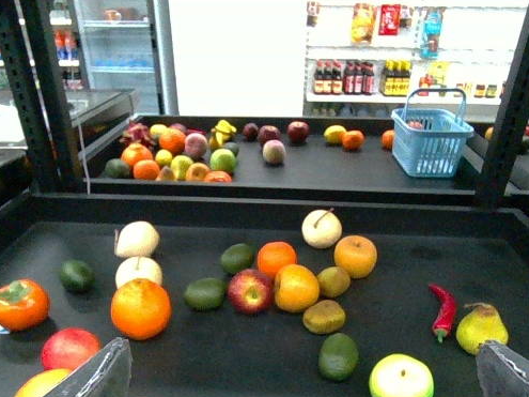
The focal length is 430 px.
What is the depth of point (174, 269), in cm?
88.6
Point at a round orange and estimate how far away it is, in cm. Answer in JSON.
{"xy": [295, 286], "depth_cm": 73.5}
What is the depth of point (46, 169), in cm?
102.3
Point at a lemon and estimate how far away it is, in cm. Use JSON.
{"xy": [333, 134], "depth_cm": 158.8}
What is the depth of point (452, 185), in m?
1.24
